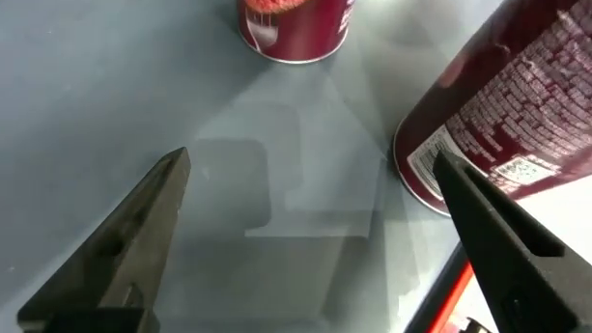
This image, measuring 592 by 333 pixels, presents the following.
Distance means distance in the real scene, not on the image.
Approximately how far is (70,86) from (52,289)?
141mm

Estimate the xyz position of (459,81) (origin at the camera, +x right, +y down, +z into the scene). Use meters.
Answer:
(0.054, -0.028, 0.106)

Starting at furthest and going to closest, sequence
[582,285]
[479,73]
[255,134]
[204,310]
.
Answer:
[255,134] > [204,310] > [479,73] > [582,285]

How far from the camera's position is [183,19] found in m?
0.190

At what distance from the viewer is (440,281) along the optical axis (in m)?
0.142

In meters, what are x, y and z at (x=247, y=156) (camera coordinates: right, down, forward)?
(-0.024, -0.005, 0.158)

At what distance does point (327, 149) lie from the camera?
0.531 ft

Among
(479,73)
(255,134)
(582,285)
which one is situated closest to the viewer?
(582,285)

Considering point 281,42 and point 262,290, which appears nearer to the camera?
point 262,290

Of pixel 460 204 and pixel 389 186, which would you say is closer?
pixel 460 204

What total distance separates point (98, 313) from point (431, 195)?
0.436 ft

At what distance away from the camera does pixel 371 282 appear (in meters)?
0.138

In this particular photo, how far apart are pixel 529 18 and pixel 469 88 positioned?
0.084ft

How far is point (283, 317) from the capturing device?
13.1 centimetres

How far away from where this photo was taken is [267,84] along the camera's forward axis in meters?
0.176

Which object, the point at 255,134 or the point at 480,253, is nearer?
the point at 480,253

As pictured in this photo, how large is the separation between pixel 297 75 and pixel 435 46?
0.281ft

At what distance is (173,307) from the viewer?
12.9cm

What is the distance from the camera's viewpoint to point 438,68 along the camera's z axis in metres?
0.185

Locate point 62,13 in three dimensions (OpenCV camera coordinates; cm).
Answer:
(-13.8, -9.0, 18.5)

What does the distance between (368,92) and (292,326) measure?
0.410 feet

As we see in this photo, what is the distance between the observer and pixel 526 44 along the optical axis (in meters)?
0.080

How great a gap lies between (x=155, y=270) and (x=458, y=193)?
0.101 m
